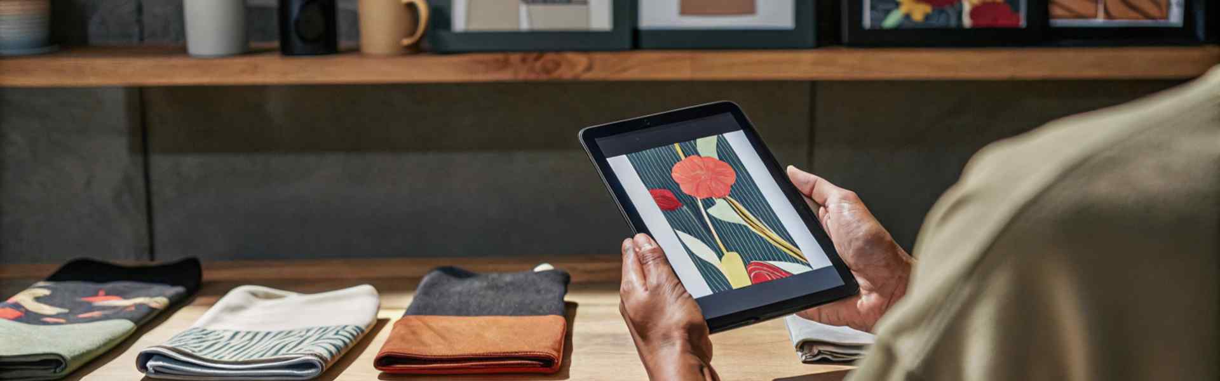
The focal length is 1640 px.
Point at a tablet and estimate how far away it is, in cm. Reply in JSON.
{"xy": [718, 211], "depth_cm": 175.1}
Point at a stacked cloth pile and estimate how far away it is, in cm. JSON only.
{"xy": [481, 324], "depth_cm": 182.0}
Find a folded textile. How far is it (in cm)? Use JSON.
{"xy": [826, 341], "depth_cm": 175.1}
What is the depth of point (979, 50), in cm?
196.7
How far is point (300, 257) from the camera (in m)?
2.24
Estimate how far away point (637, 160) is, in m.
1.76
